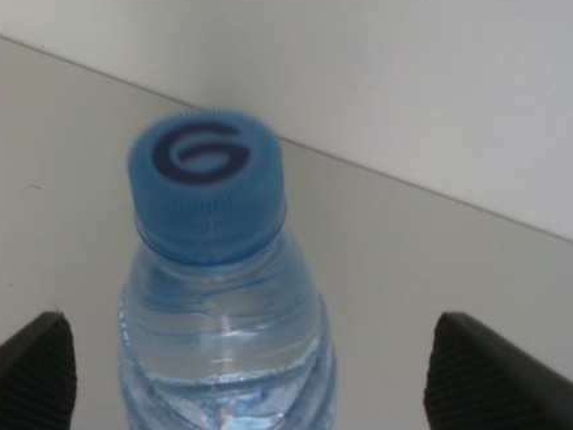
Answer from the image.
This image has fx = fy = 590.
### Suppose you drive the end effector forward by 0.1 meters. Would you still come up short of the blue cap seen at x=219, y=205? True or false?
true

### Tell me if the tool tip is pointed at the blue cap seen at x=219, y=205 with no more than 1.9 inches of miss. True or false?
false

